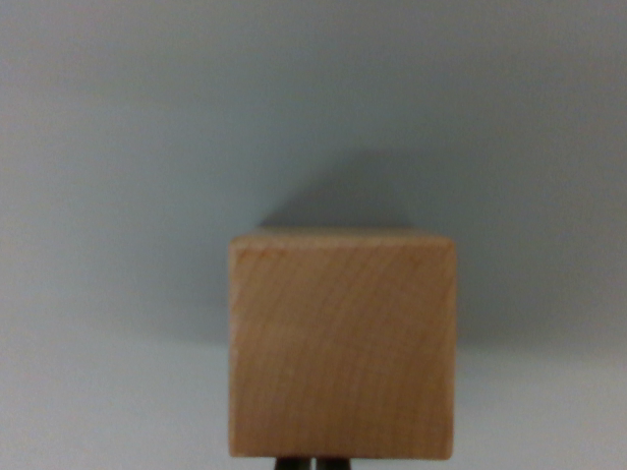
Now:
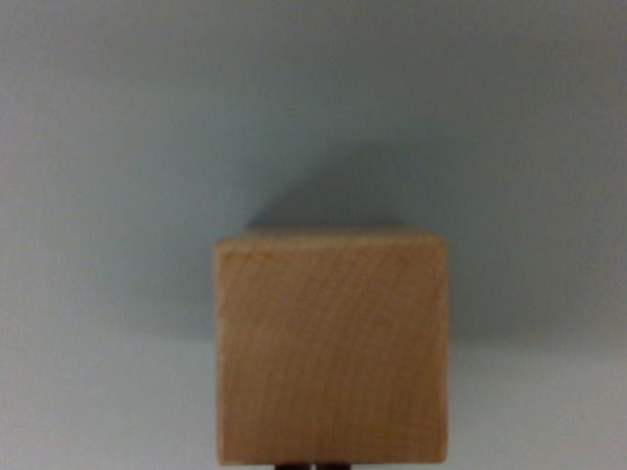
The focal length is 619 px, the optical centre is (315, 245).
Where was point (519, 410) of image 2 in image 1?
[541, 105]
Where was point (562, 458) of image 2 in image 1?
[585, 156]
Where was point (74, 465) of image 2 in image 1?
[85, 165]
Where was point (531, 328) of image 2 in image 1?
[555, 16]
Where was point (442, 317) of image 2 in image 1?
moved
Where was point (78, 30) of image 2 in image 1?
out of view
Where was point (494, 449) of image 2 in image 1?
[514, 147]
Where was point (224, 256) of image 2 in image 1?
moved
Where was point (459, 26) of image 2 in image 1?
out of view
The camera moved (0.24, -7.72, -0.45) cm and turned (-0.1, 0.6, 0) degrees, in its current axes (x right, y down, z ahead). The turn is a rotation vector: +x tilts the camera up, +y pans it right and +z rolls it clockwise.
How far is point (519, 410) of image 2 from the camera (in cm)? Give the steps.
Match in image 1: (541, 105)
Lens distortion: small
Corrected for the turn = (541, 105) rotated by (0.1, -0.6, 0) degrees = (534, 104)
Shift in y = 104 − 410 = -306 px
Pixels from centre = 104 − 245 = -141 px
Depth = (focal length × move down − pixels from centre × move ahead) / shift = (619 × (-7.72) − (-141) × (-0.45)) / (-306) = (-4778.68 − 63.45) / (-306) = -4842.13 / (-306) = 15.8 cm
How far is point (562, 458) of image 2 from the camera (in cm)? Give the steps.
Match in image 1: (585, 156)
Lens distortion: small
Corrected for the turn = (585, 156) rotated by (0.1, -0.6, 0) degrees = (577, 155)
Shift in y = 155 − 458 = -303 px
Pixels from centre = 155 − 245 = -90 px
Depth = (focal length × move down − pixels from centre × move ahead) / shift = (619 × (-7.72) − (-90) × (-0.45)) / (-303) = (-4778.68 − 40.5) / (-303) = -4819.18 / (-303) = 15.9 cm
